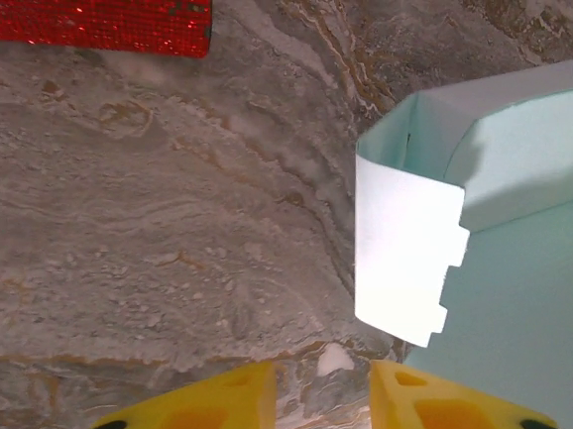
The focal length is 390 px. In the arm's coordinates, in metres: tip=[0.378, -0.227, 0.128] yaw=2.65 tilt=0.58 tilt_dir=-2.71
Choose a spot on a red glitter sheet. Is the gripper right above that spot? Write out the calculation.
Red glitter sheet: pixel (163, 27)
Where the gripper would land: (240, 310)
Error right in the image ≈ -0.037 m
Error up in the image ≈ 0.118 m
Image right, in the arm's axes = (cos(yaw), sin(yaw)) = (cos(2.65), sin(2.65)) = (-0.882, 0.472)
Image up, in the arm's axes = (-sin(yaw), cos(yaw)) = (-0.472, -0.882)
Move = error right × image right + error up × image up = -0.037 × (-0.882, 0.472) + 0.118 × (-0.472, -0.882) = (-0.023, -0.122) m
Target = tip + move = (0.378, -0.227) + (-0.023, -0.122) = (0.355, -0.349) m
Length of the move = √((-0.023)² + (-0.122)²) = 0.124 m
Lined up (within 0.02 m)? 0.124 ≥ 0.02, so no
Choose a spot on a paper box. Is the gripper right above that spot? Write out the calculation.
Paper box: pixel (539, 268)
Where the gripper would land: (240, 310)
Error right in the image ≈ 0.186 m
Error up in the image ≈ 0.018 m
Image right, in the arm's axes = (cos(yaw), sin(yaw)) = (cos(2.65), sin(2.65)) = (-0.882, 0.472)
Image up, in the arm's axes = (-sin(yaw), cos(yaw)) = (-0.472, -0.882)
Move = error right × image right + error up × image up = 0.186 × (-0.882, 0.472) + 0.018 × (-0.472, -0.882) = (-0.173, 0.072) m
Target = tip + move = (0.378, -0.227) + (-0.173, 0.072) = (0.205, -0.155) m
Length of the move = √((-0.173)² + 0.072²) = 0.187 m
Lined up (within 0.02 m)? 0.187 ≥ 0.02, so no
